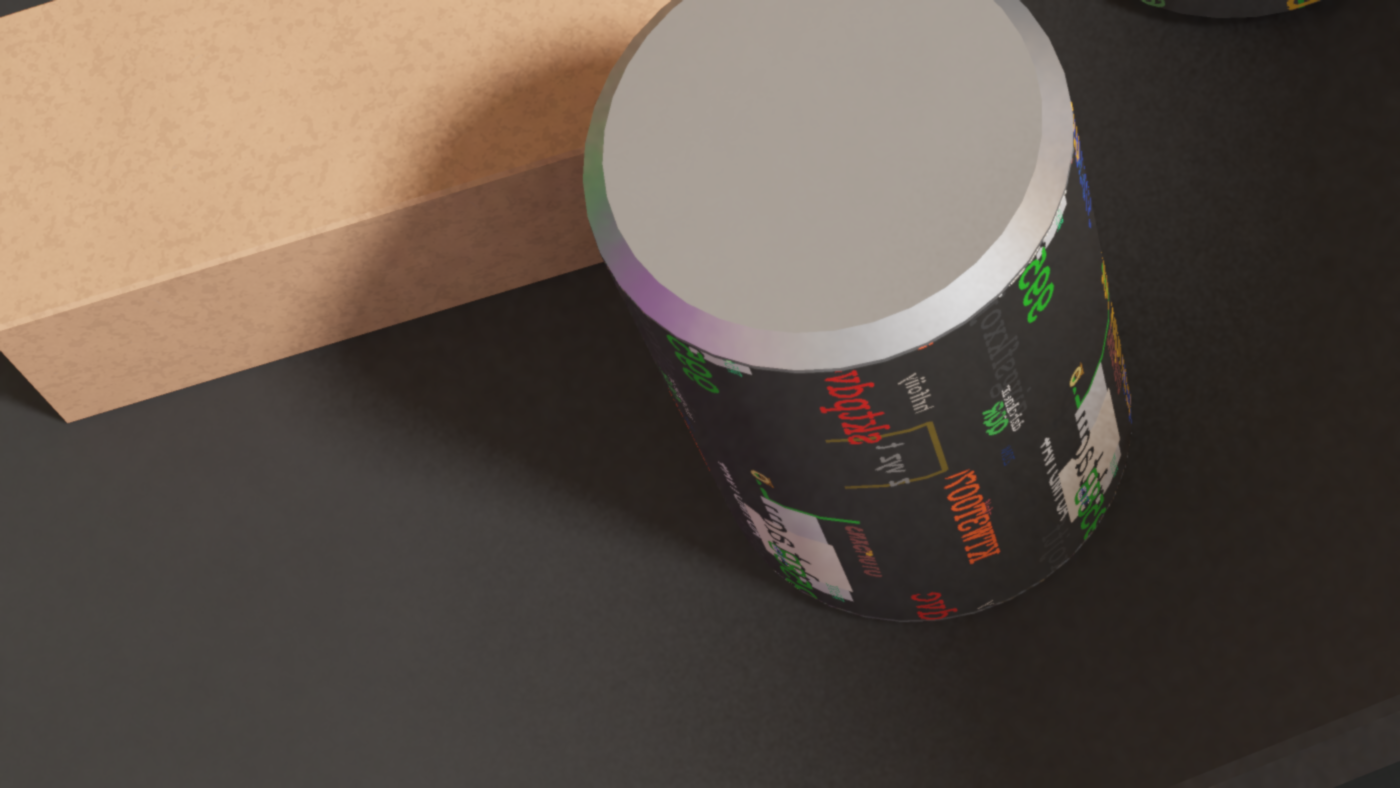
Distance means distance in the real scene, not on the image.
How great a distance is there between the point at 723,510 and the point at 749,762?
1.88 inches

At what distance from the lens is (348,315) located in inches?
23.27

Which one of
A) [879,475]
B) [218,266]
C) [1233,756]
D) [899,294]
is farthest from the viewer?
[218,266]

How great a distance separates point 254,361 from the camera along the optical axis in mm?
599

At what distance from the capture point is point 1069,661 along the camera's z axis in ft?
1.78

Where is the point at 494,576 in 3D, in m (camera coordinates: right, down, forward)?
(-0.037, 0.033, 0.572)

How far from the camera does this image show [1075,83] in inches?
23.25

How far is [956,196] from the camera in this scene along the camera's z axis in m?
0.46

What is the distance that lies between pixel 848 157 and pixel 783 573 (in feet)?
0.35

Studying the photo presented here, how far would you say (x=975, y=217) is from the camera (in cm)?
45.8

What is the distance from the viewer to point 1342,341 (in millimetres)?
558

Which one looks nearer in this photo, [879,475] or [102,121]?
[879,475]

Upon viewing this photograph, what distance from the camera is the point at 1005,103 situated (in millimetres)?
465

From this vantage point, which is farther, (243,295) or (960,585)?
(243,295)

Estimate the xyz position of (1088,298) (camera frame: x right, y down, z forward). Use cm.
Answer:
(6.0, -1.5, 49.3)

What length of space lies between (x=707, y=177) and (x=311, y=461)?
0.15 metres

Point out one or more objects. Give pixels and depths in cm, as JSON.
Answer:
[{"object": "can", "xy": [870, 288], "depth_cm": 45.6}]

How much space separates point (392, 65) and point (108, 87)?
0.06 m
